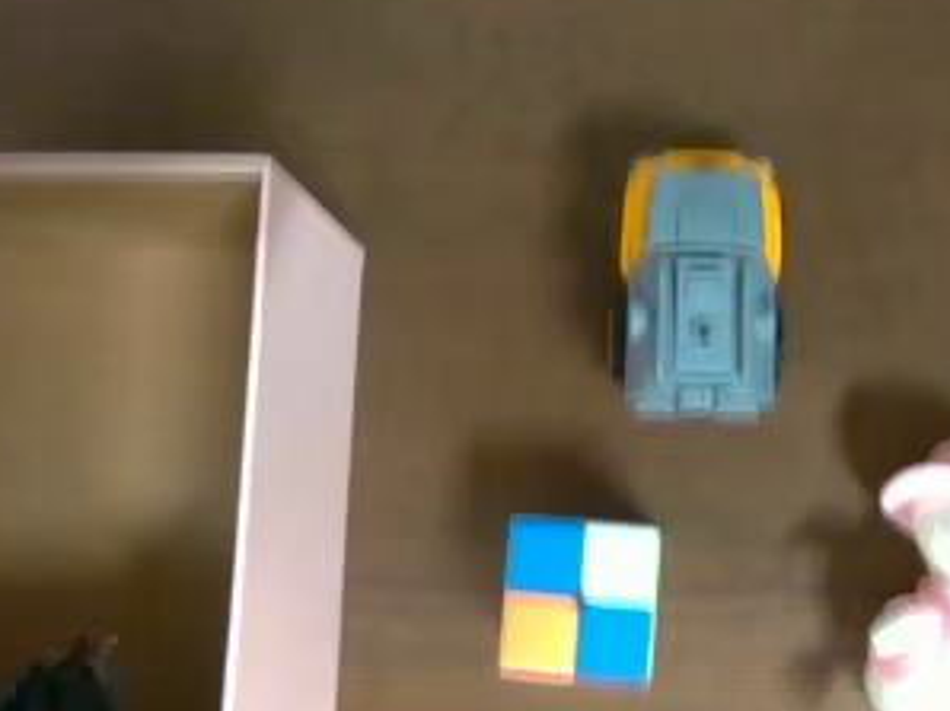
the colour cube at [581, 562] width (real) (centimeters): 5.0
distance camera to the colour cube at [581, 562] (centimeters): 34.4
